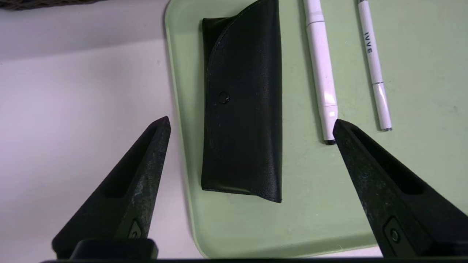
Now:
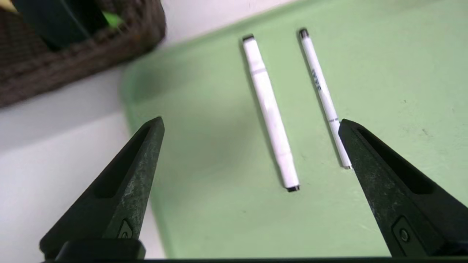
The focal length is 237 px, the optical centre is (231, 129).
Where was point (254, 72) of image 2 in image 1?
[312, 23]
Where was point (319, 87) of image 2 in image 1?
[369, 50]
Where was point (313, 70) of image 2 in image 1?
[367, 33]
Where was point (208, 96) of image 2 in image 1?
hidden
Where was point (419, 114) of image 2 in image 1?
[453, 92]
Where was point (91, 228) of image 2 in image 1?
on the gripper
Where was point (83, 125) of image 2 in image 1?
[113, 45]
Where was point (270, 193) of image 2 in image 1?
[307, 146]
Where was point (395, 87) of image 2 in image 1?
[436, 64]
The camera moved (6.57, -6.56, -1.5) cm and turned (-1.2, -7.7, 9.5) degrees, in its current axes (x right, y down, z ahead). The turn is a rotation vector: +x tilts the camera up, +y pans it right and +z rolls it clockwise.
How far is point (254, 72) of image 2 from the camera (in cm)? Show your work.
Same point in image 1: (312, 23)
Lens distortion: small
Without the rotation = (312, 23) rotated by (1.2, 7.7, -9.5) degrees = (330, -4)
Parallax in x = 330 − 254 = 76 px
Pixels from centre = 330 − 231 = 99 px
Depth = (focal length × move right − pixels from centre × move ahead) / parallax = (237 × 6.57 − 99 × (-1.5)) / 76 = (1557.09 − (-148.5)) / 76 = 1705.59 / 76 = 22.4 cm
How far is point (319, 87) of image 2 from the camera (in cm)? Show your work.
Same point in image 1: (369, 50)
Lens distortion: small
Without the rotation = (369, 50) rotated by (1.2, 7.7, -9.5) degrees = (399, 10)
Parallax in x = 399 − 319 = 80 px
Pixels from centre = 399 − 231 = 168 px
Depth = (focal length × move right − pixels from centre × move ahead) / parallax = (237 × 6.57 − 168 × (-1.5)) / 80 = (1557.09 − (-252)) / 80 = 1809.09 / 80 = 22.6 cm
